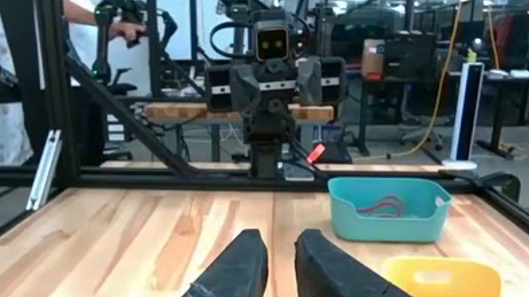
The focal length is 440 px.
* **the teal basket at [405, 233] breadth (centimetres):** 14.3
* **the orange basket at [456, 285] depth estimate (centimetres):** 39.7
